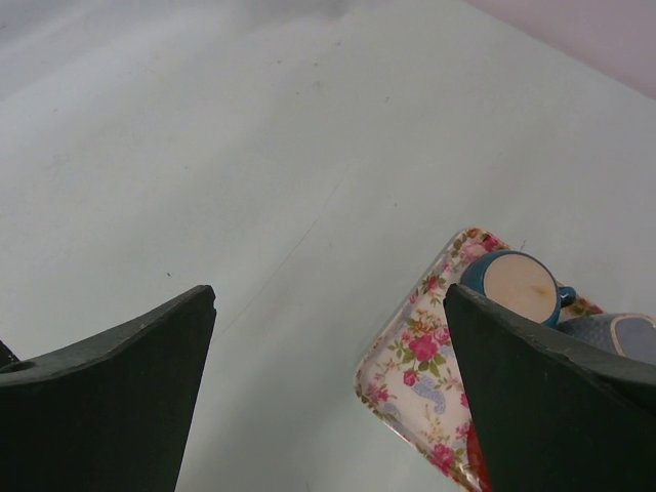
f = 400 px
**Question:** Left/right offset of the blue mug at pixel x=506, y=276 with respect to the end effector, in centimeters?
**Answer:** My estimate is 14.7 centimeters to the right.

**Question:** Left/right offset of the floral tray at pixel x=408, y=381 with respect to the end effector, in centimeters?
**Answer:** My estimate is 6.9 centimeters to the right.

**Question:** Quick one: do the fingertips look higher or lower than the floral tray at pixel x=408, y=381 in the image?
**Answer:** The fingertips are higher in the image.

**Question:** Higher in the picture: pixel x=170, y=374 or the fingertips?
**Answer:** The fingertips are higher in the picture.

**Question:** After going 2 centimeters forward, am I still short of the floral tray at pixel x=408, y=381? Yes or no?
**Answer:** Yes

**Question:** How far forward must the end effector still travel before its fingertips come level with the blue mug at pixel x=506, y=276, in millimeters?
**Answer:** It's 111 millimeters.

